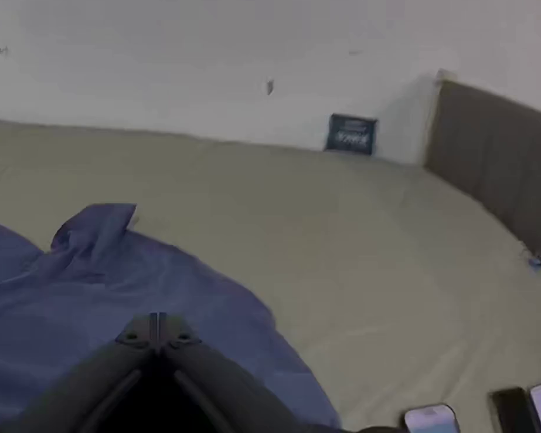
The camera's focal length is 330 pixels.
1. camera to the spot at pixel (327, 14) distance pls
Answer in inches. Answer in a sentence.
The estimated depth of the spot at pixel (327, 14) from the camera is 37.5 in.
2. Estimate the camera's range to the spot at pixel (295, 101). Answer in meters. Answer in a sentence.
From where the picture was taken, the spot at pixel (295, 101) is about 1.075 m away.
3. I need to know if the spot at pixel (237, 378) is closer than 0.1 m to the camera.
Yes
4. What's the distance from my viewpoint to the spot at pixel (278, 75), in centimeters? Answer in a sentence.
Seen from the camera, the spot at pixel (278, 75) lies at a depth of 102.7 cm.
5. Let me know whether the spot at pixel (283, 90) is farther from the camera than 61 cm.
Yes
